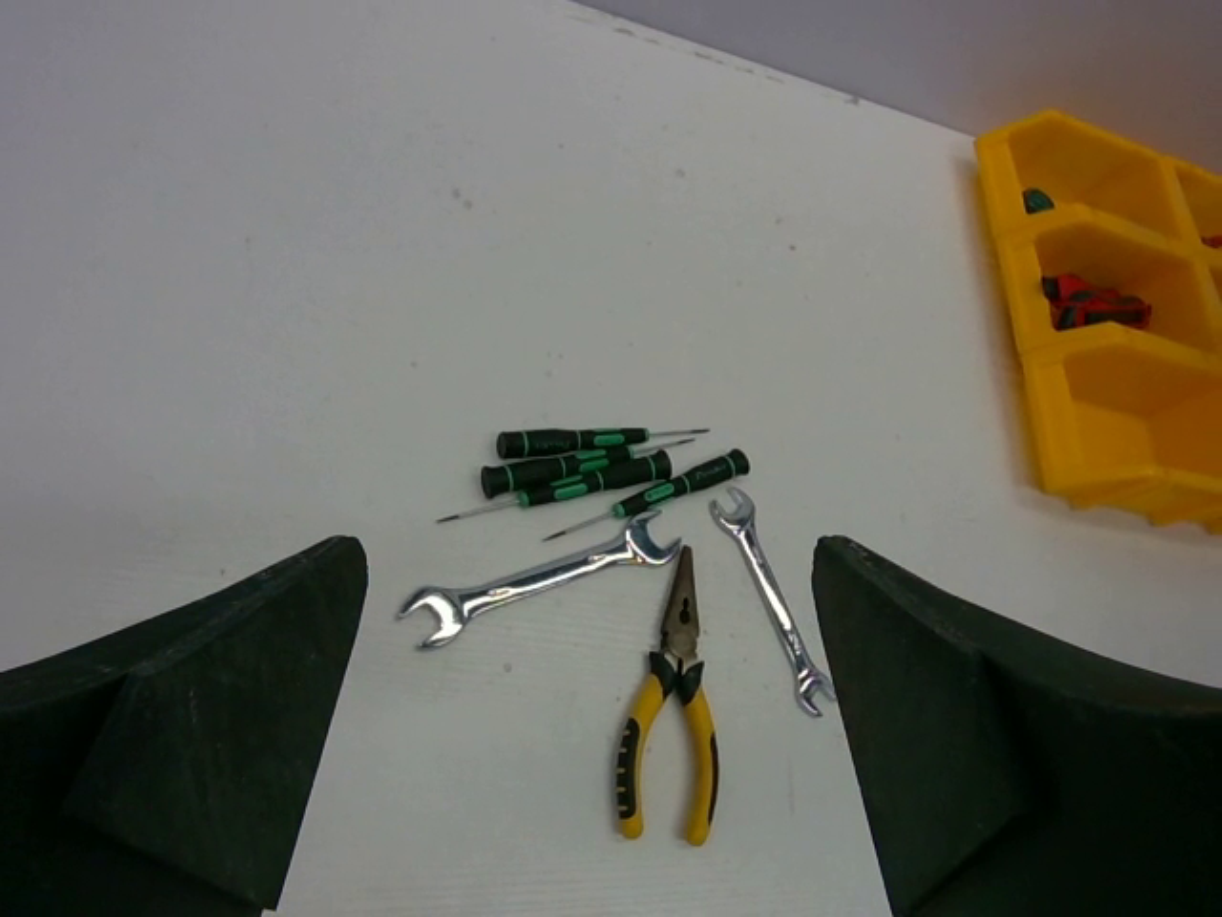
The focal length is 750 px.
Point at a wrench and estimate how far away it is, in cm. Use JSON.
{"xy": [736, 524], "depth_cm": 47.9}
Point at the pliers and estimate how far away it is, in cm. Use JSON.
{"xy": [680, 621], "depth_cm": 44.0}
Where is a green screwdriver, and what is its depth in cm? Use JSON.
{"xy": [728, 467], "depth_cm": 48.0}
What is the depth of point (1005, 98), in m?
0.703
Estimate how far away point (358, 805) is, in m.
0.354
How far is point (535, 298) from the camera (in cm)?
49.6
